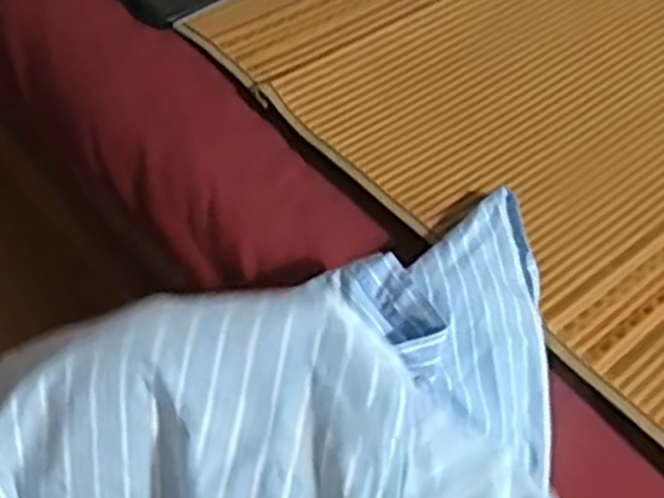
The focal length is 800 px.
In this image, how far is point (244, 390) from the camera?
260mm

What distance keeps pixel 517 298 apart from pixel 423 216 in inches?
3.50

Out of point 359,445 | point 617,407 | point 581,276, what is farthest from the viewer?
point 581,276

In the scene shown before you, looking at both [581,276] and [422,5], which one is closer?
[581,276]

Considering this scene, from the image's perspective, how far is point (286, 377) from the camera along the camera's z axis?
26.0cm

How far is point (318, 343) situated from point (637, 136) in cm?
44.9

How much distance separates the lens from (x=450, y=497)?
0.253m

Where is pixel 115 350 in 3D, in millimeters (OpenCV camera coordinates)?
(-72, 34, 260)

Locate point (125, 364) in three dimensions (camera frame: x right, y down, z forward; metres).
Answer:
(-0.068, 0.038, 0.258)

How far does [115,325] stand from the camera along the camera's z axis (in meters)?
0.265

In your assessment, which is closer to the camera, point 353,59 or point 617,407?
point 617,407

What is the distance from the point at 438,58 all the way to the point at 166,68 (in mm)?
215

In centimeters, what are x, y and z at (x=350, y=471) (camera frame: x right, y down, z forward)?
(0.5, 6.9, 25.3)

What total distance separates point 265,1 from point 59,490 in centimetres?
46.8

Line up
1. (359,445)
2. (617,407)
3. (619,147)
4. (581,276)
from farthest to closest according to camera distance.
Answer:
(619,147) → (581,276) → (617,407) → (359,445)

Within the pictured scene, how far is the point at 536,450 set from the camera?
451 mm

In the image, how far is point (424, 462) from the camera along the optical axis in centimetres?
25.5

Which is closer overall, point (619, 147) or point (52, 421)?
point (52, 421)

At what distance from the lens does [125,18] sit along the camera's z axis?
0.607 metres

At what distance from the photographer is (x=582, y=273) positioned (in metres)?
0.534

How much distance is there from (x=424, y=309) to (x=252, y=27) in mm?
294

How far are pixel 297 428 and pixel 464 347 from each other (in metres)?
0.221

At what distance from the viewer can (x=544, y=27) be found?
0.683 metres
